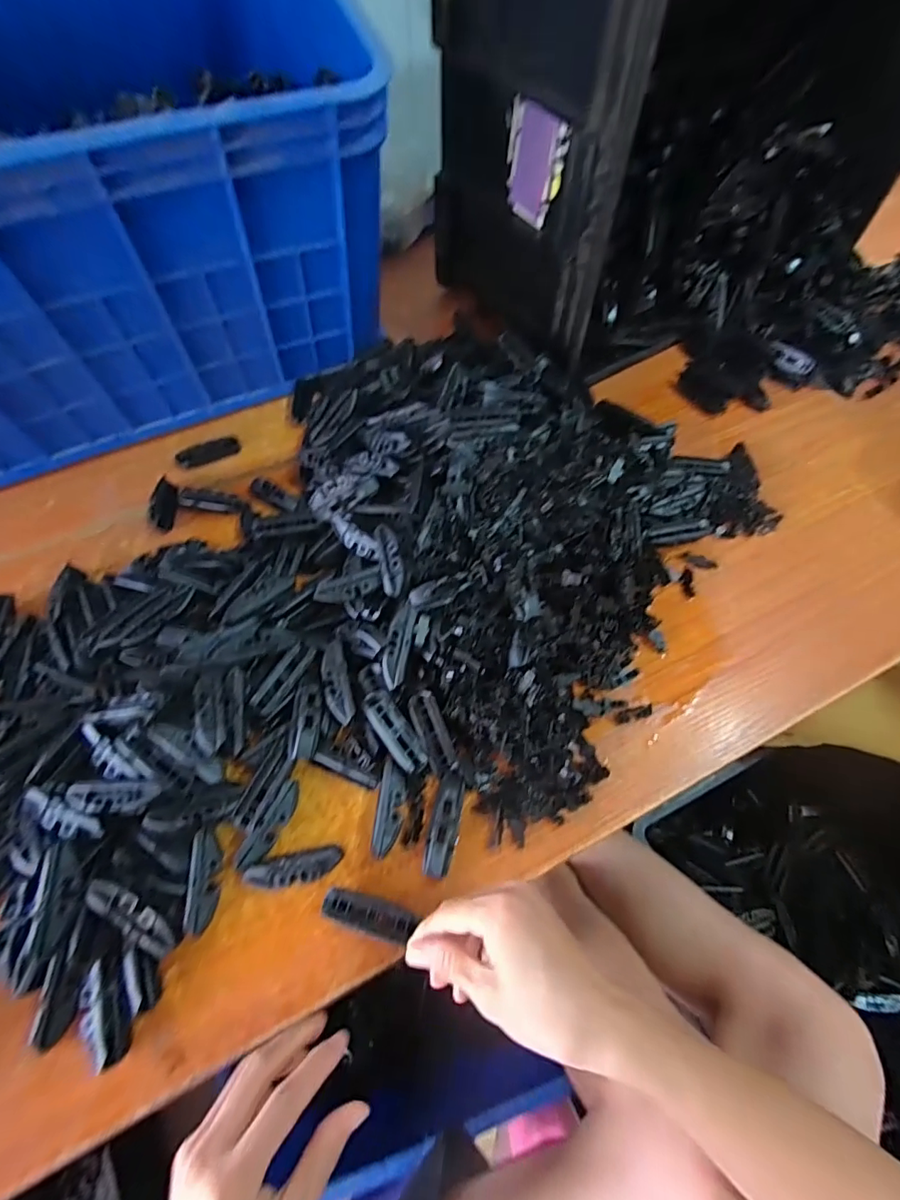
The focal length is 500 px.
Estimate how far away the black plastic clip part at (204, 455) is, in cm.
59.0
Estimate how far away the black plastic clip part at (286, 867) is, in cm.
37.3
